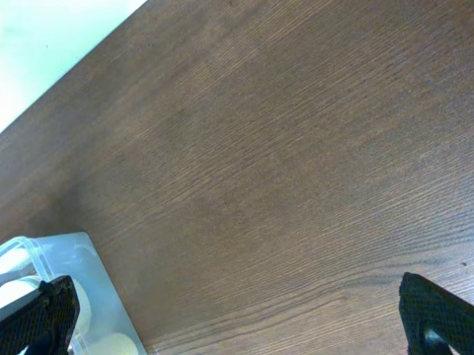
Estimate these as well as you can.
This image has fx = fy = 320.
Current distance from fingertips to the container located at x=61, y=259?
35.8 cm

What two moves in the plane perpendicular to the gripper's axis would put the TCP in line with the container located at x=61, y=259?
left by 20.5 cm; down by 17.9 cm

